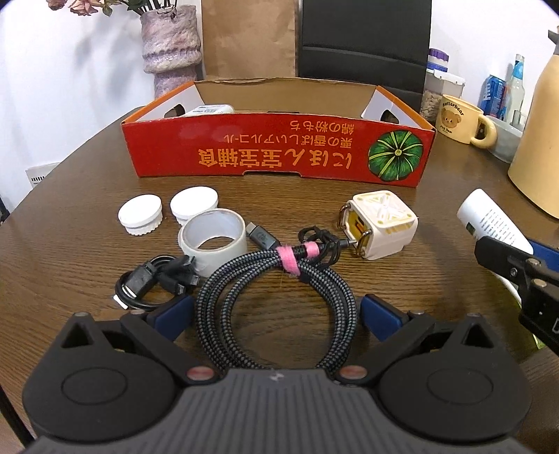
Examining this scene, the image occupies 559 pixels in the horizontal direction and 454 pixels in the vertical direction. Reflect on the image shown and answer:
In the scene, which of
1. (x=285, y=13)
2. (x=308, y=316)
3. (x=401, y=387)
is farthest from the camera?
(x=285, y=13)

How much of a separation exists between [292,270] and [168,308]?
0.08m

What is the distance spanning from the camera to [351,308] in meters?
0.14

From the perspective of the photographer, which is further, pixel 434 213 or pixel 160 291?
pixel 434 213

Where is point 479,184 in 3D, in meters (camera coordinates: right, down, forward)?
(0.285, -0.069, 0.283)

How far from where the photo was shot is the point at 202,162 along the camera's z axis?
10.20 inches

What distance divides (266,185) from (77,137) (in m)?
0.84

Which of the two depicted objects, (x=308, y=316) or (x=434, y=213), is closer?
(x=308, y=316)

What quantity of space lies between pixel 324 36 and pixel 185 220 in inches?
17.06

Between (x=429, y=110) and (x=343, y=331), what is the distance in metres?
0.55

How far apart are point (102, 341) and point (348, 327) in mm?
117

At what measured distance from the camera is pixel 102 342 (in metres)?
0.07

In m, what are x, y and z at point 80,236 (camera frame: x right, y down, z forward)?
(-0.194, 0.004, 0.203)

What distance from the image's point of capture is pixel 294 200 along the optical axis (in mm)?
239

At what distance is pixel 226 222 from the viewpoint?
0.19 m

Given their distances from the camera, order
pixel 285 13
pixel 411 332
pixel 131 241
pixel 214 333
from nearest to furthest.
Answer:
pixel 411 332, pixel 214 333, pixel 131 241, pixel 285 13

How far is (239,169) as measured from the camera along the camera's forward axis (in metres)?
0.26

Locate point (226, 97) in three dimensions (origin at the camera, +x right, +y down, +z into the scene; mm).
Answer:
(-92, -243, 415)

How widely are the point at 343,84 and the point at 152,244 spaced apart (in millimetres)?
389

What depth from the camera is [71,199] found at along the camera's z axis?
0.835 ft

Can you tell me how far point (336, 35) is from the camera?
0.38 m

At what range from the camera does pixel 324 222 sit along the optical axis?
8.53 inches

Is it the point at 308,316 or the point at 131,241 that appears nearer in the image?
the point at 308,316
